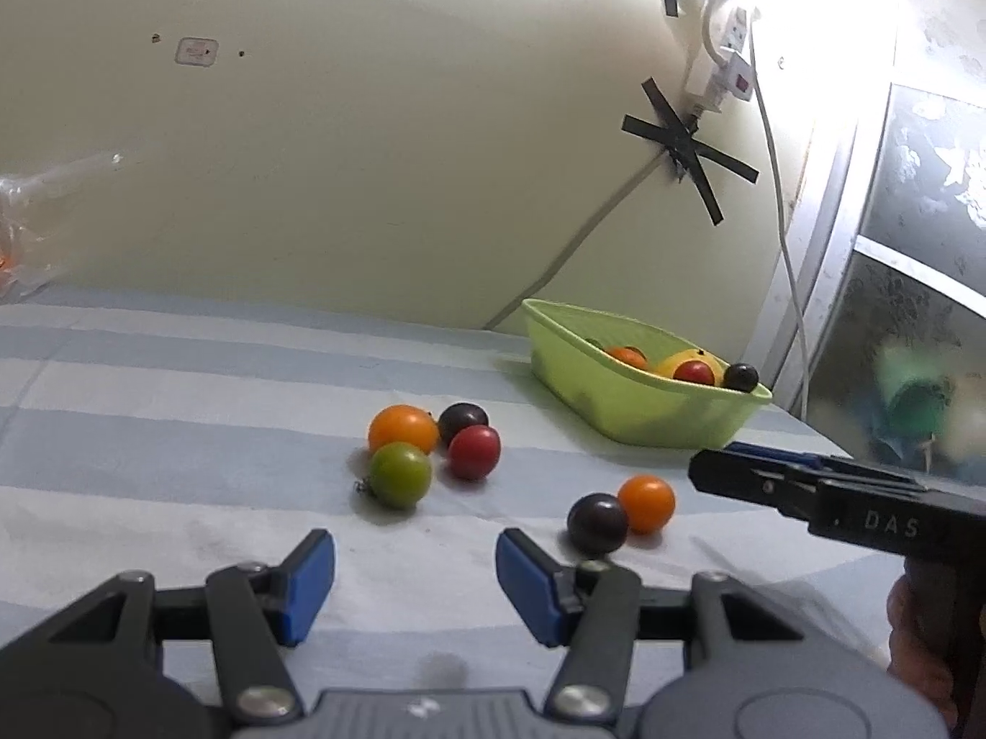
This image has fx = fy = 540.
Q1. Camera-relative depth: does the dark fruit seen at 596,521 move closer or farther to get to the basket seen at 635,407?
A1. Farther.

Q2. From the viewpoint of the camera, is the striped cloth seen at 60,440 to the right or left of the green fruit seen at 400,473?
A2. Left.

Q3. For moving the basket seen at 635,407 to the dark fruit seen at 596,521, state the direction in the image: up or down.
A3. Down.

